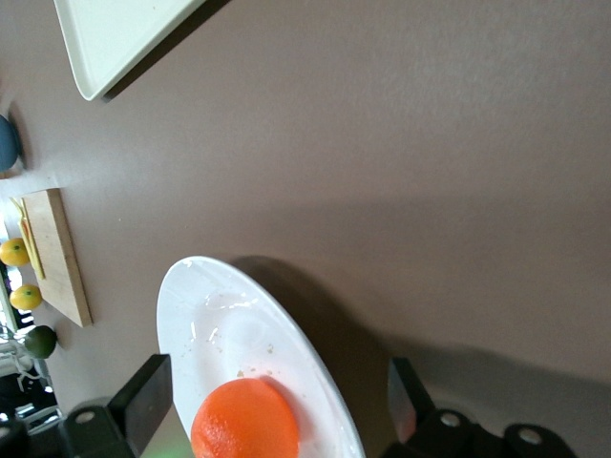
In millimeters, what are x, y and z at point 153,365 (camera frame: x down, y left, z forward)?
(50, 57, 135)

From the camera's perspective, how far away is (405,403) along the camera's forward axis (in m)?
0.12

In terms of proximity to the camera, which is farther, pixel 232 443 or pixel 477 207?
pixel 232 443

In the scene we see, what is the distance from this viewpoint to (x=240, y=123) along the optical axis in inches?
9.29

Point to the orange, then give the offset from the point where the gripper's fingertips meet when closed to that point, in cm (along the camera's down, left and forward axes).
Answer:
(244, 426), offset (6.2, 2.8, 6.4)

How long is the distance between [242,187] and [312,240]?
0.07m

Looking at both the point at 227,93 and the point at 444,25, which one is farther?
the point at 227,93

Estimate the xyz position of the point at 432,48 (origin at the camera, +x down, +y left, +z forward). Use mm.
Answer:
(-72, -49, 144)

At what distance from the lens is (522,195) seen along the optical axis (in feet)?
0.44

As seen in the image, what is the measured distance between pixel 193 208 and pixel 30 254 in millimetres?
685

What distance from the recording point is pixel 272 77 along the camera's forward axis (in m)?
0.21

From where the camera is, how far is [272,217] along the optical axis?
0.23 meters

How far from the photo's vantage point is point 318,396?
9.12 inches

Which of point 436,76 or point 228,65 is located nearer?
point 436,76

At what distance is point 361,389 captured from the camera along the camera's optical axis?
0.698 ft

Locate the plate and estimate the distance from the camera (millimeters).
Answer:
(215, 320), 289 millimeters

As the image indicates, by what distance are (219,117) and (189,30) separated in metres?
0.07

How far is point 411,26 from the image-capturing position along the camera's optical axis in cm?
14.8

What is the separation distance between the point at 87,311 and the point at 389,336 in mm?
607
